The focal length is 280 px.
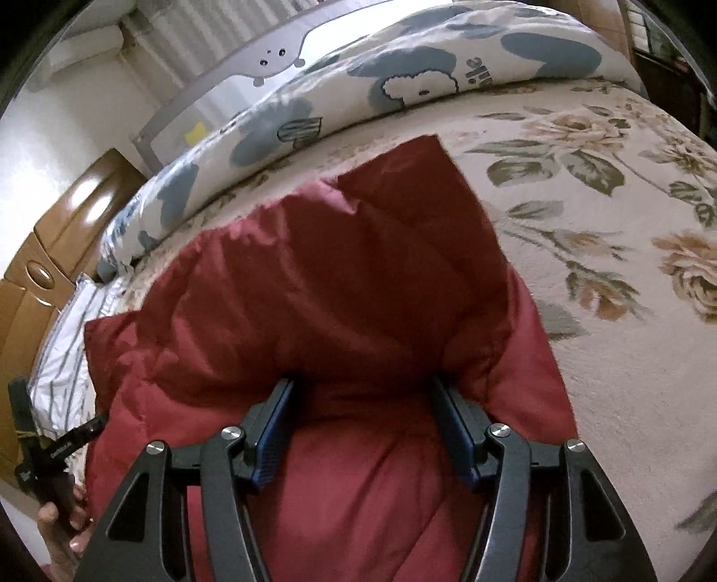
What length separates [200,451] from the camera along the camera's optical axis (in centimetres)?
6.3

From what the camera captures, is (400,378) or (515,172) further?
(515,172)

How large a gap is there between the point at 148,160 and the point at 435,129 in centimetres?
157.1

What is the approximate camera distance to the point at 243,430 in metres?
0.075

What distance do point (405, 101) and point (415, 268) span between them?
498 millimetres

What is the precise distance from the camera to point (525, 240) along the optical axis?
18.3 cm

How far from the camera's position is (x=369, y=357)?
106 millimetres

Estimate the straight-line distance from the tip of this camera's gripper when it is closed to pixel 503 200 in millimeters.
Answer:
201

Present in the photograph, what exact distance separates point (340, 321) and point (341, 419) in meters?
0.044

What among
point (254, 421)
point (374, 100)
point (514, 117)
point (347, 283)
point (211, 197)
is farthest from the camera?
point (211, 197)

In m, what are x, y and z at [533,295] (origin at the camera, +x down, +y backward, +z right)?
(-0.007, -0.159, 0.113)

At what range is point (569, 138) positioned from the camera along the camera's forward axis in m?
0.225

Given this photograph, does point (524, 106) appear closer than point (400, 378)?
No

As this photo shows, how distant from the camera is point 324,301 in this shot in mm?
107

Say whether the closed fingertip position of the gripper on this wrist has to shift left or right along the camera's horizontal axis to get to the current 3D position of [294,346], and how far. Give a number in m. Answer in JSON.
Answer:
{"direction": "left", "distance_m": 0.029}

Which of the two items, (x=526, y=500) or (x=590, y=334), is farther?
(x=590, y=334)

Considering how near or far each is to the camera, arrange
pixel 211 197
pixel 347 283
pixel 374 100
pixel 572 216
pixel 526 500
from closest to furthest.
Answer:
pixel 526 500 → pixel 347 283 → pixel 572 216 → pixel 374 100 → pixel 211 197

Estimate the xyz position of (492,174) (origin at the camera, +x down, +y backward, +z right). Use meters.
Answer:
(-0.135, -0.237, 0.132)

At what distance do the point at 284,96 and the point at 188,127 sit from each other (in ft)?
3.124

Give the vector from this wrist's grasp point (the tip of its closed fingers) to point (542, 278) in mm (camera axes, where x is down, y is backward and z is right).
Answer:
(-56, -33, 123)

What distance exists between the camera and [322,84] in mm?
424

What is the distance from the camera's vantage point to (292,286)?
10.7 centimetres

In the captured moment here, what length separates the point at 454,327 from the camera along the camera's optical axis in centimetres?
10.6

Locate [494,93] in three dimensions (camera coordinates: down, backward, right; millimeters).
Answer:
(-407, -363, 250)

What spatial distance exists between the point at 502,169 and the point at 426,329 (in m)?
0.234

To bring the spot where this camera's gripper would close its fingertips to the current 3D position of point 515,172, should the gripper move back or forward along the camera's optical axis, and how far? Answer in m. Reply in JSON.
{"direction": "forward", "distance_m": 0.098}

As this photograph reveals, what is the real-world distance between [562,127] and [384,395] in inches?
15.83
